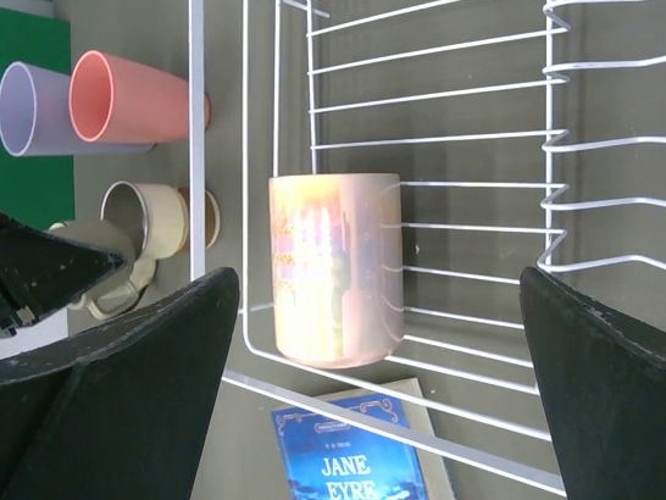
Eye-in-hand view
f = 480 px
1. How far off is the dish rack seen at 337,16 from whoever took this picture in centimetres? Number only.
39.2
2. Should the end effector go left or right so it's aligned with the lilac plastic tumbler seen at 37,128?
left
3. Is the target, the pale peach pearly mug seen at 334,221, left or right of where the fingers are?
left
